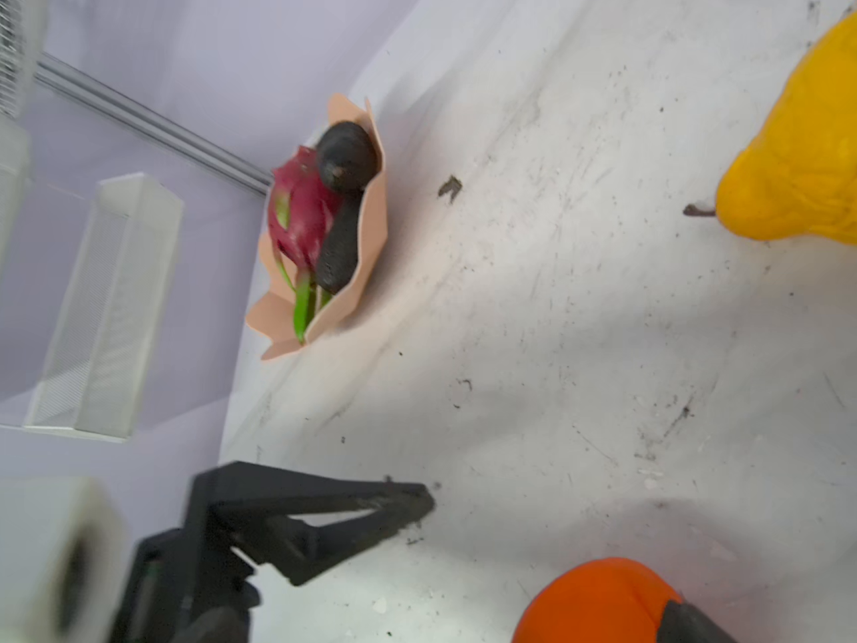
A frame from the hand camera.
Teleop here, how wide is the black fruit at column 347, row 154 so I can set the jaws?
49 millimetres
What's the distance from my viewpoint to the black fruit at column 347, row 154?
373 millimetres
